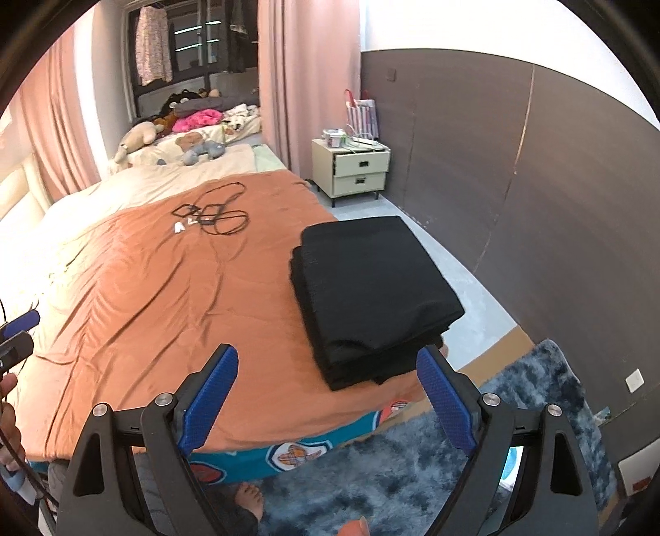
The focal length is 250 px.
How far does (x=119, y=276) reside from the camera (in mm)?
567

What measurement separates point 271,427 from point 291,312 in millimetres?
224

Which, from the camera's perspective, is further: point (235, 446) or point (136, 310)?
point (136, 310)

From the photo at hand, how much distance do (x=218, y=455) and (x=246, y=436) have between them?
0.06 metres

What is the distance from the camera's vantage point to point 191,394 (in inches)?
3.06

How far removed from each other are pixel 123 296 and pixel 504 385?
133.2 centimetres

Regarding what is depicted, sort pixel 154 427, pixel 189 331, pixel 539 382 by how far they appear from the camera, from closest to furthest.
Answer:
pixel 154 427, pixel 189 331, pixel 539 382

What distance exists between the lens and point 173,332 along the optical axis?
1.489 ft

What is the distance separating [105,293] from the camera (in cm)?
51.8

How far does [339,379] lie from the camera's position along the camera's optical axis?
368mm

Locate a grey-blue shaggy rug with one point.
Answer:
[413,474]

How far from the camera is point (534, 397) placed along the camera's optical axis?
0.77m

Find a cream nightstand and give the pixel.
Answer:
[355,169]

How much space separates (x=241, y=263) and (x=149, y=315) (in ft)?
0.83

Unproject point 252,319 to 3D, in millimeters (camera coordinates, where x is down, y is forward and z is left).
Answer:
(77, 489, 144)

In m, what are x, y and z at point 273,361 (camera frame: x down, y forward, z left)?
(0.140, 0.425, 0.091)

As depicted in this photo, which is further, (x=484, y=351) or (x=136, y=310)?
(x=484, y=351)

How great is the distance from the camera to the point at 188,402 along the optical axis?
73mm

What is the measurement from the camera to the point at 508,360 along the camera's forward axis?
0.93m
